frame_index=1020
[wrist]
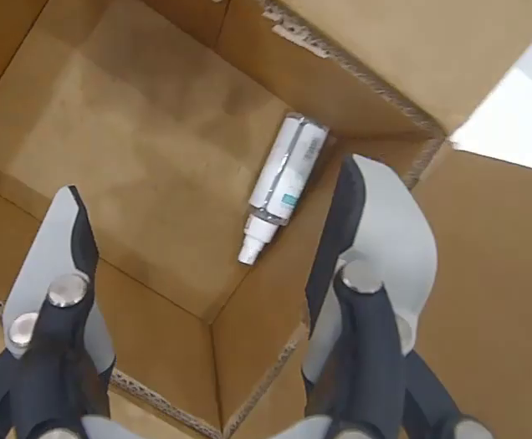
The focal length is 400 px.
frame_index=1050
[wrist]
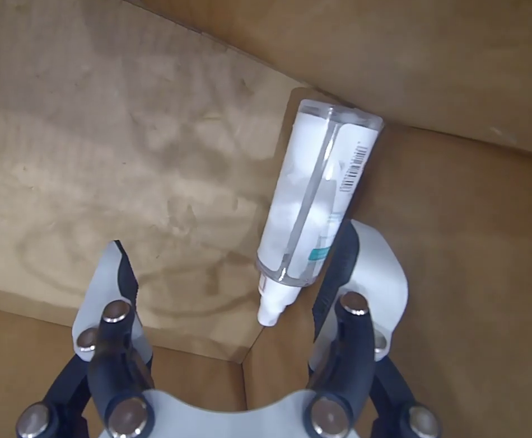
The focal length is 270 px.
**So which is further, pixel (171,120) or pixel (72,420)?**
Pixel (171,120) is deeper.

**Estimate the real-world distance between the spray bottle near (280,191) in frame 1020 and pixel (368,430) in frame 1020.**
About 11.5 inches.

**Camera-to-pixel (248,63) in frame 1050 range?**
Estimated at 5.5 inches.

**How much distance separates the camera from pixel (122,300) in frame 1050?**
About 3.2 inches.

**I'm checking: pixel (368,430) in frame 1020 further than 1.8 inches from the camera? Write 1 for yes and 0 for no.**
1

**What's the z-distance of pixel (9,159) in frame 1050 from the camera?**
Depth: 5.6 inches.

